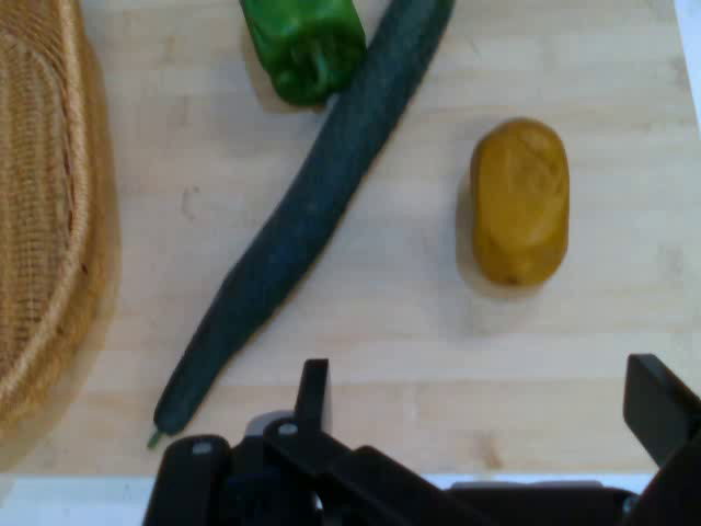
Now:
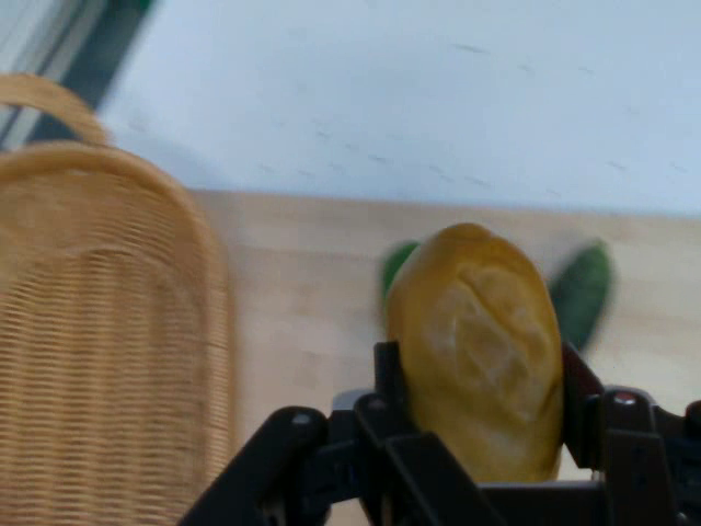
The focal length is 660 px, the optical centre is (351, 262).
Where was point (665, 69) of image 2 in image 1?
out of view
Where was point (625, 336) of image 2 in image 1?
[488, 38]
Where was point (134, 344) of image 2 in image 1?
[8, 118]
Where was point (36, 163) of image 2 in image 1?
out of view
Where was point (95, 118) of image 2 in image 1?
out of view
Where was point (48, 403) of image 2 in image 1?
out of view
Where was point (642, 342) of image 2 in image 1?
[503, 40]
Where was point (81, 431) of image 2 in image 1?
out of view
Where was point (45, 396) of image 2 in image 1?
out of view
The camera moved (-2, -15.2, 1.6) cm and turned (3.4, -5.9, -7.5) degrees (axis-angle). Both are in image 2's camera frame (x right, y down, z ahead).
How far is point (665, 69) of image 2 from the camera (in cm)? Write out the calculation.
Same point in image 1: out of view, so can't triangulate
Estimated depth ≈ 49.8 cm
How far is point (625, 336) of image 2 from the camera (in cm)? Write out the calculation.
Same point in image 1: (488, 38)
Lens distortion: small
With the camera's turn undone = (488, 38) rotated by (-3.4, 5.9, 7.5) degrees = (584, 99)
Disparity in y = 99 - 336 = -237 px
Pixels from centre = 99 - 262 = -163 px
Depth = (focal length * move down - pixels from centre * move ahead) / disparity = (660 * (-15.2) - (-163) * 1.6) / (-237) = (-10032 - (-260.8)) / (-237) = -9771.2 / (-237) = 41.2 cm
